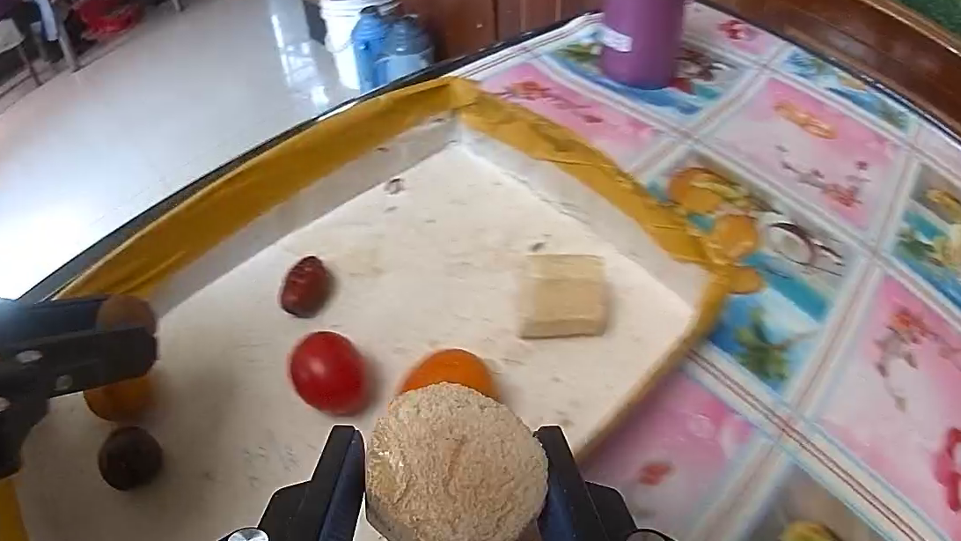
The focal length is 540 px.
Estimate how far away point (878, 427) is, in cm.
17.8
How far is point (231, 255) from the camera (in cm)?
25.7
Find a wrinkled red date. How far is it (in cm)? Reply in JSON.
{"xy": [304, 290], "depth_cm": 23.5}
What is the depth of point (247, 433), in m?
0.20
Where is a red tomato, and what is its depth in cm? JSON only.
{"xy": [324, 366], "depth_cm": 19.6}
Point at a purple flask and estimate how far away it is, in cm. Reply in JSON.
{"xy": [632, 43], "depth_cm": 33.8}
